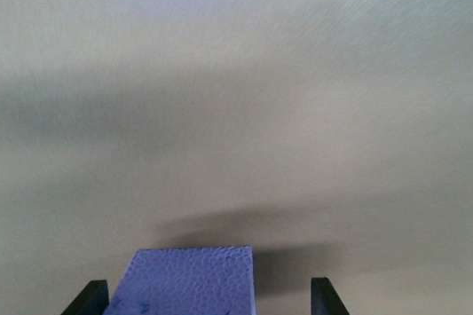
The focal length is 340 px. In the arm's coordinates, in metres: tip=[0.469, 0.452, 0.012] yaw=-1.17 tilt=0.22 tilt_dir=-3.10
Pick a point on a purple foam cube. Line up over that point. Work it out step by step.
Purple foam cube: at (177, 304)
Going straight down, the gripper lands at: (215, 263)
Offset right in the picture: about -0.011 m
Offset up in the picture: about 0.010 m (measured in the arm's xy plane; from this camera angle, the point appears below the landing spot)
Picture right, in the arm's axes = (cos(yaw), sin(yaw)) = (cos(-1.17), sin(-1.17)) = (0.390, -0.921)
Picture up, in the arm's axes = (-sin(yaw), cos(yaw)) = (0.921, 0.390)
Move = offset right * picture right + offset up * picture up = -0.011 * (0.390, -0.921) + 0.010 * (0.921, 0.390) = (0.005, 0.014) m
Goal = tip + move = (0.469, 0.452) + (0.005, 0.014) = (0.474, 0.466) m
Distance to move = sqrt(0.005^2 + 0.014^2) = 0.015 m
Lined up to begin with (within 0.02 m)? 0.015 < 0.02, so yes
